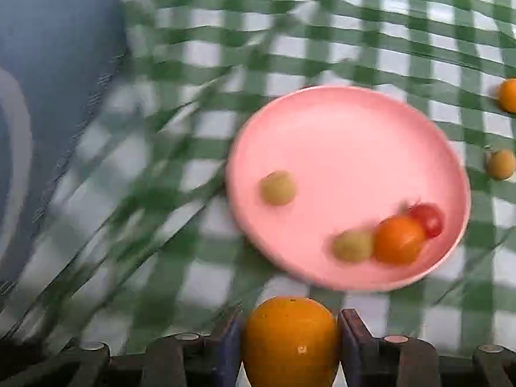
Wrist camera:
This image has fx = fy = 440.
Would choosing the round orange citrus fruit located at [290, 335] be an error if the request was for whichever of the round orange citrus fruit located at [290, 335] and the orange tomato located at [400, 235] is further left in the image?
no

Suppose a radar at the camera lens pinged once. Would the echo off the orange tomato located at [400, 235] arrive before the echo off the round orange citrus fruit located at [290, 335]?
no

To drag the orange tomato located at [400, 235] toward the centre of the photo, which way should it be pulled, right or left?
left

If this photo were flipped top to bottom, which half would the part of the round pink plastic plate located at [361, 152] appear in, left or right?
right

If they were matching objects, which would take up more pixels in this wrist-camera shot, the orange tomato located at [400, 235] or the round orange citrus fruit located at [290, 335]?
the round orange citrus fruit

